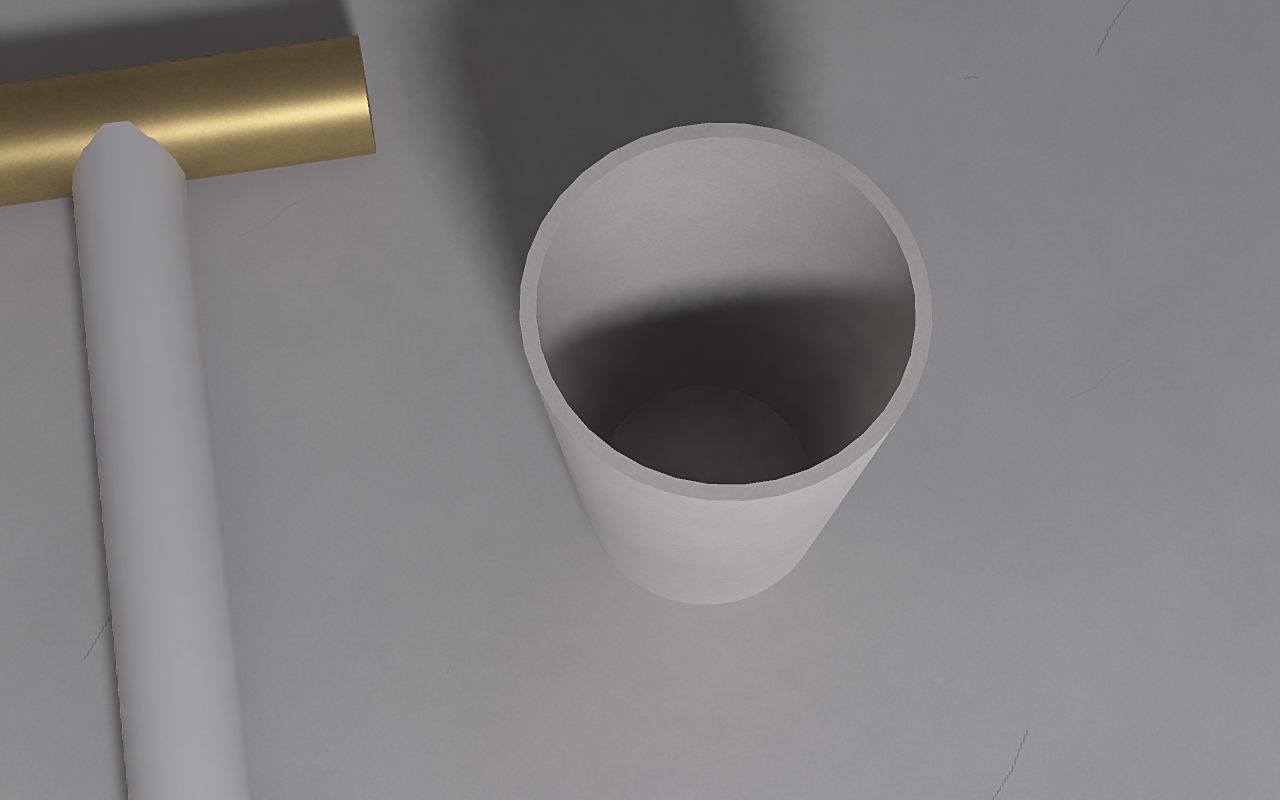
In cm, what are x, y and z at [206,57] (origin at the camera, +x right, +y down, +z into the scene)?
(-9.7, -7.6, 54.2)

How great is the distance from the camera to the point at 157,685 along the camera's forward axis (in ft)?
1.59

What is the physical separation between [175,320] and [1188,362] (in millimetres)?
223

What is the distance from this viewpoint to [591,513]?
1.607 ft

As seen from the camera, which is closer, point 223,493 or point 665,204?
point 665,204

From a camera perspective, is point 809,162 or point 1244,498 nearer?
point 809,162

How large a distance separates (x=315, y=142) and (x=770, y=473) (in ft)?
0.41

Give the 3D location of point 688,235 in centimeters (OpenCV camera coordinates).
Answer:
(1.0, -3.2, 47.8)

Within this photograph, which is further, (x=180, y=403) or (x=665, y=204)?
(x=180, y=403)

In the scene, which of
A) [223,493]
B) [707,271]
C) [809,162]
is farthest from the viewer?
[223,493]

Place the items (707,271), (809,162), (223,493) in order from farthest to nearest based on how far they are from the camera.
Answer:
(223,493) → (707,271) → (809,162)

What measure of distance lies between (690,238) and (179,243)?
4.72 inches

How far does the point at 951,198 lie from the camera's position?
0.56 metres

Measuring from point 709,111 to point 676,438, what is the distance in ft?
0.27

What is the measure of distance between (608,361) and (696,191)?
53mm

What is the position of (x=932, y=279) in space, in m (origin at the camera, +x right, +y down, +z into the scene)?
(0.066, -0.027, 0.548)

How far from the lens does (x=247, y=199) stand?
553 millimetres

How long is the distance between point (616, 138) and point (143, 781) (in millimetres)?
183

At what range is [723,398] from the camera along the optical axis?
0.53m

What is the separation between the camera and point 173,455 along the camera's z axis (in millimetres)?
504

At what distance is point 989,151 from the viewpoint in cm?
56.0

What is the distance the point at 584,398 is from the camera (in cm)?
49.7

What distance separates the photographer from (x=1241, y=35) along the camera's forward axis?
1.879 feet
